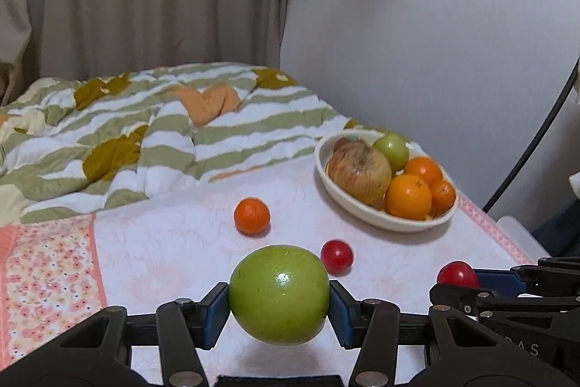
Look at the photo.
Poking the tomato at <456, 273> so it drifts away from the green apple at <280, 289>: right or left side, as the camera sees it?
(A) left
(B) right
A
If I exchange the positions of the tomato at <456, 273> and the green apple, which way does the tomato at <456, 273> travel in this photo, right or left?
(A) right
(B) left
B
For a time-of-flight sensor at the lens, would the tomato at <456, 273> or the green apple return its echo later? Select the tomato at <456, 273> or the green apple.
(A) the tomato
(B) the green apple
A
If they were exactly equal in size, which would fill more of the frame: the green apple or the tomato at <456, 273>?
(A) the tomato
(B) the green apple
B
